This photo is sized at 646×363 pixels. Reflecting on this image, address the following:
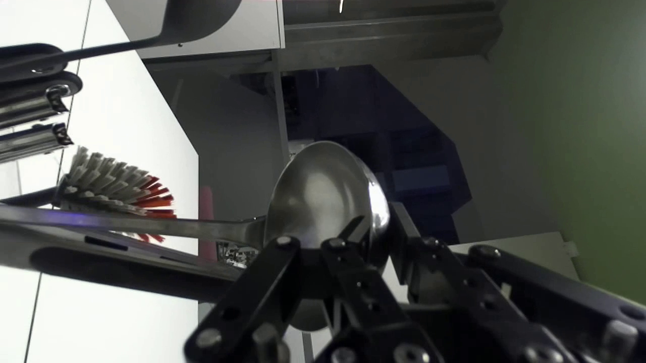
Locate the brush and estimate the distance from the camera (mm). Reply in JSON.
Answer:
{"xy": [119, 188], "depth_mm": 238}

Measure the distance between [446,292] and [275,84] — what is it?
2419mm

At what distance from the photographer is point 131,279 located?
0.176 m

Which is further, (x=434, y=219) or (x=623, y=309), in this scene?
(x=434, y=219)

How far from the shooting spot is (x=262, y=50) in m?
2.441

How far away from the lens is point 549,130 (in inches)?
94.56

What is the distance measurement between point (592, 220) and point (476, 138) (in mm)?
1043

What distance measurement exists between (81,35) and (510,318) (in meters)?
0.786

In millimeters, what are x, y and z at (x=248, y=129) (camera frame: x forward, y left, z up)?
(2317, 465, 347)

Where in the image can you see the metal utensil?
(312, 191)

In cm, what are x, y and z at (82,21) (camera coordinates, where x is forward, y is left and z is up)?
(64.0, 43.5, 29.5)

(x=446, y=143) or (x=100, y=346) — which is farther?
(x=446, y=143)

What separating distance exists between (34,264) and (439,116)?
3167 mm

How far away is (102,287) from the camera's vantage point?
60.6 cm

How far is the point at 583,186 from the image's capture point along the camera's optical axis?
218.2 centimetres

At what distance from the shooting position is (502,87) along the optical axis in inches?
113.11

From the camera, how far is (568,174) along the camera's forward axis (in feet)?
7.559

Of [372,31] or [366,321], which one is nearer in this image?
[366,321]

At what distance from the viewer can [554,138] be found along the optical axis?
237.0 centimetres
